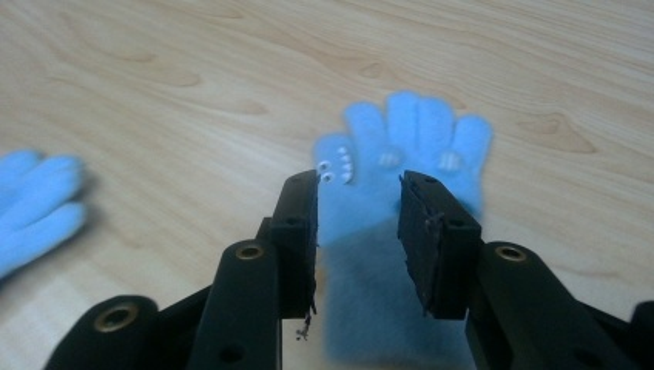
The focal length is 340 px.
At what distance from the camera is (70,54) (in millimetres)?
223

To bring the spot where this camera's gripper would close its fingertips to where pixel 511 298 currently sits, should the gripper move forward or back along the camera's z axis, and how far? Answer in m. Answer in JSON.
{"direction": "back", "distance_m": 0.056}

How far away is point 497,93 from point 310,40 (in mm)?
119

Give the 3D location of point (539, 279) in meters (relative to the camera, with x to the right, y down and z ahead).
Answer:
(0.039, 0.018, 0.061)

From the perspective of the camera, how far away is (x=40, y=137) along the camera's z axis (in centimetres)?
18.9

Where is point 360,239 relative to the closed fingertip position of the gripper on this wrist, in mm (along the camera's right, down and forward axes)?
(5, 16, 27)

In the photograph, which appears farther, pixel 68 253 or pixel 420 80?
pixel 420 80

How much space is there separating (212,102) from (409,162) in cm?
11.9

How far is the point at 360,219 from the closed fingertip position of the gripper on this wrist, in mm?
34

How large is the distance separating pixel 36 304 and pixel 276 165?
0.120 metres

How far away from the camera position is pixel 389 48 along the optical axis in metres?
0.212

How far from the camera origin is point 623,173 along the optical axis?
16.1 centimetres

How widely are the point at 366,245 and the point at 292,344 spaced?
4.8 centimetres

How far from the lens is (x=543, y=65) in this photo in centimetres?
19.9

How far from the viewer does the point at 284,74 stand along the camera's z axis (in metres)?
0.204

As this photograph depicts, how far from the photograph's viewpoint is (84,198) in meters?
0.168

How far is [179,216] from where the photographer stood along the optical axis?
160 millimetres

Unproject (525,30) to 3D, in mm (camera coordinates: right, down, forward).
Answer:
(129, -100, 215)

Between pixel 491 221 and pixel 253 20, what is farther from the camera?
pixel 253 20

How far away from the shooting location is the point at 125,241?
0.155 meters

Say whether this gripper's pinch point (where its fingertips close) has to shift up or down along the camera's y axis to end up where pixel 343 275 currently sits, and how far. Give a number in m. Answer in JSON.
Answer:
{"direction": "down", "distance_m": 0.029}

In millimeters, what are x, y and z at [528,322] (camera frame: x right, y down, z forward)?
(31, 21, 51)

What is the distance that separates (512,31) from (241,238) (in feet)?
0.693

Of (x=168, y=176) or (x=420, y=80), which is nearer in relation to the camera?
(x=168, y=176)

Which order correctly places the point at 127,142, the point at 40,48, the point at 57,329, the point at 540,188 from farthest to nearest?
the point at 40,48, the point at 127,142, the point at 540,188, the point at 57,329

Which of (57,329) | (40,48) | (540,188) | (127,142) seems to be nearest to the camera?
(57,329)

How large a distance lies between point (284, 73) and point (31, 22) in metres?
0.198
